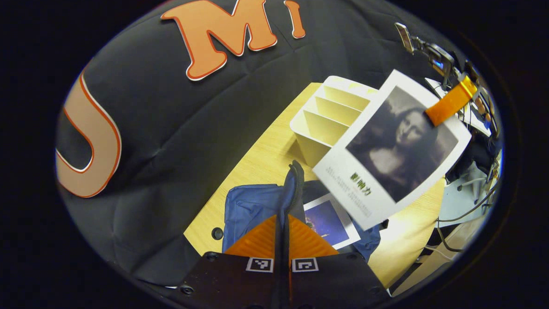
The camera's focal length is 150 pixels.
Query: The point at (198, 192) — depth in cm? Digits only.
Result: 45.7
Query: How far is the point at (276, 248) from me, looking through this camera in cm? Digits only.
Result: 8.1
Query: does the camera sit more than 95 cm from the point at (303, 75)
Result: no
